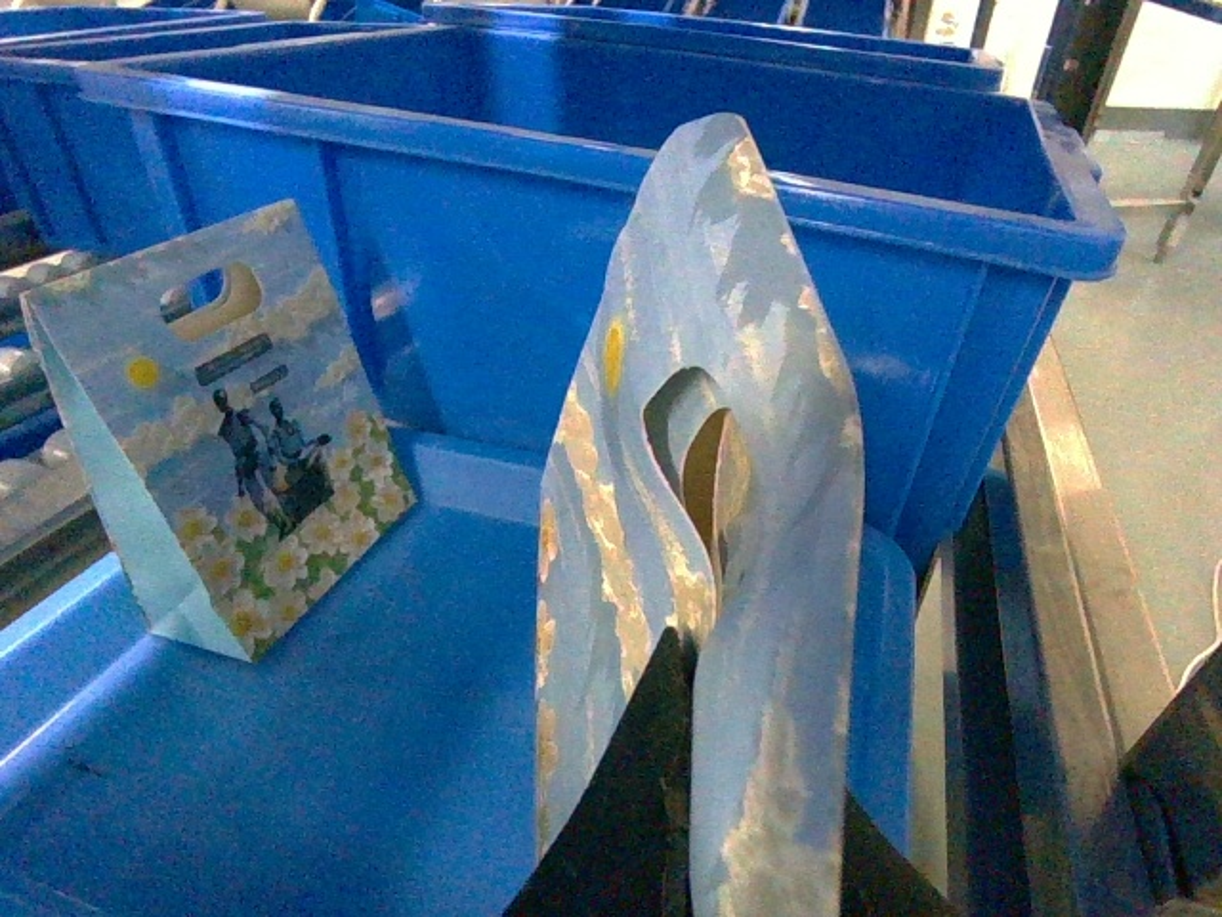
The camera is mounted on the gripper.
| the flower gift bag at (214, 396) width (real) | 0.120 metres |
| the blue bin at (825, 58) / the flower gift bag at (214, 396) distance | 0.515 metres |
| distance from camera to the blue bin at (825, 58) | 0.579 metres |
